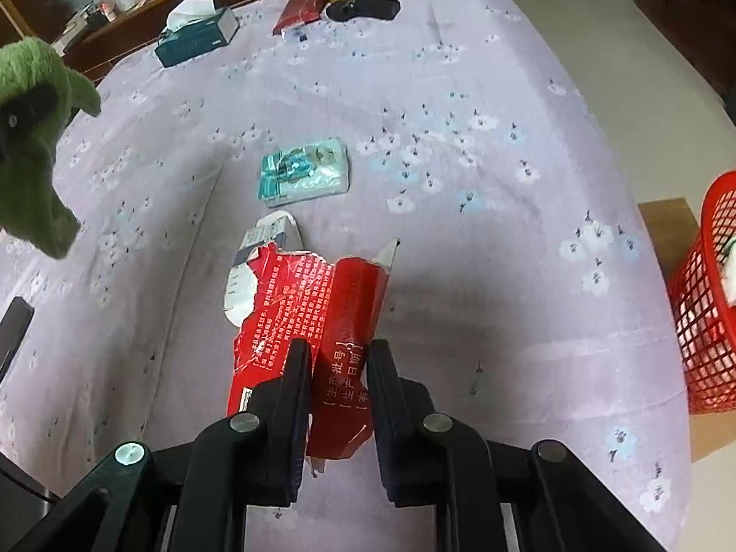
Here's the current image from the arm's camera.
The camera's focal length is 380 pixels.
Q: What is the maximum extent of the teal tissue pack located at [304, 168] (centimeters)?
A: Roughly 8.2 centimeters at its longest.
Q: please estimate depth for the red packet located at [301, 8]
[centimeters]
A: It's about 53.6 centimeters away.
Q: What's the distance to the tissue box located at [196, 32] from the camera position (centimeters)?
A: About 55.6 centimeters.
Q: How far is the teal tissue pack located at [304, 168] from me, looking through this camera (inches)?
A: Roughly 12.2 inches.
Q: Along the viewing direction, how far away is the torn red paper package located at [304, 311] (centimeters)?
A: 11.8 centimeters from the camera.
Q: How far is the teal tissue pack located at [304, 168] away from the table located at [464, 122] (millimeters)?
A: Just about 153 millimeters.
